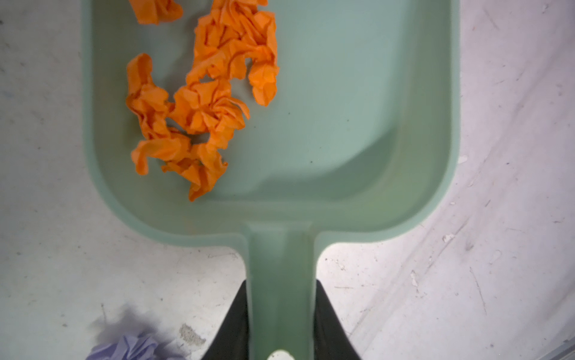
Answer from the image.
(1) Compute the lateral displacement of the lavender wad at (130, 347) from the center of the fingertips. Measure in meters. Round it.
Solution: 0.08 meters left
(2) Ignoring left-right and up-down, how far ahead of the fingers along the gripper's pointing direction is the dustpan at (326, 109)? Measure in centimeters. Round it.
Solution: 4 centimeters
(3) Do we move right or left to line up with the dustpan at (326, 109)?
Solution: right
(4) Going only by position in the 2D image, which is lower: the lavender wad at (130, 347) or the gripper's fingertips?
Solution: the lavender wad at (130, 347)
